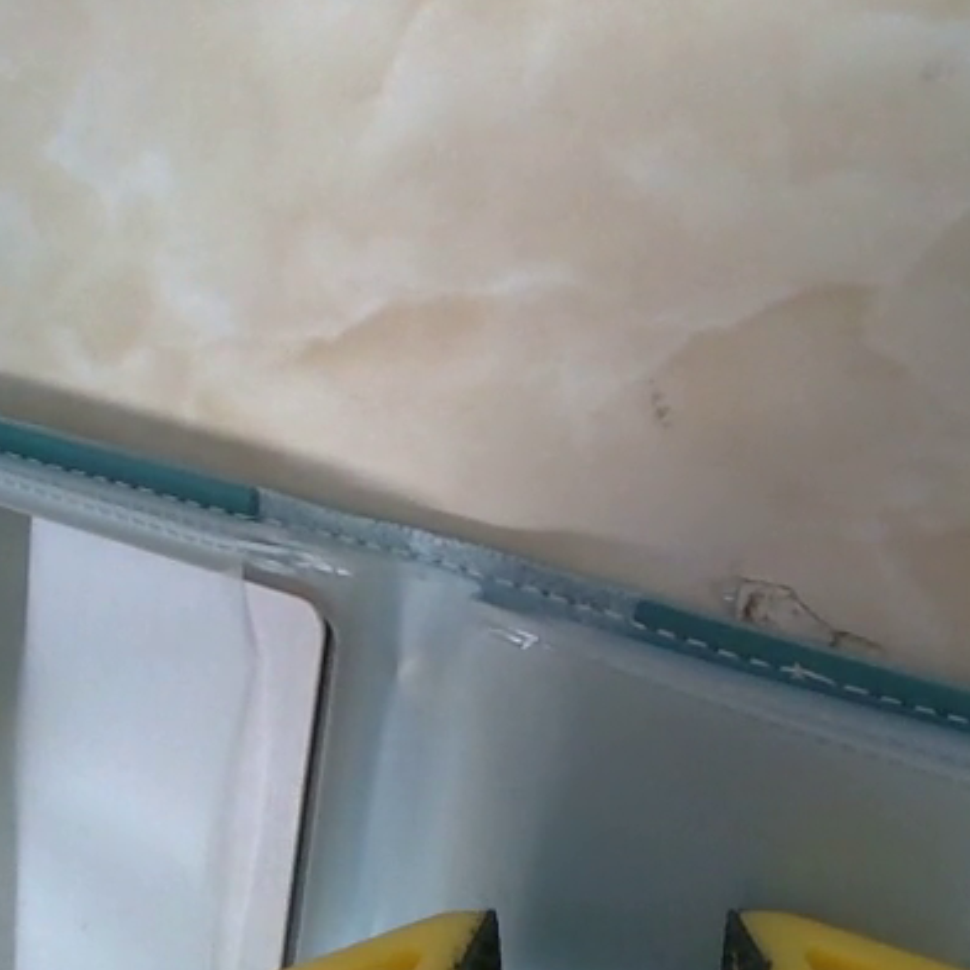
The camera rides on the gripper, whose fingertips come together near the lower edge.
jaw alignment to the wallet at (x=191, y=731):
45mm to the left, then 14mm up
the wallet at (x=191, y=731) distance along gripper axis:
18mm
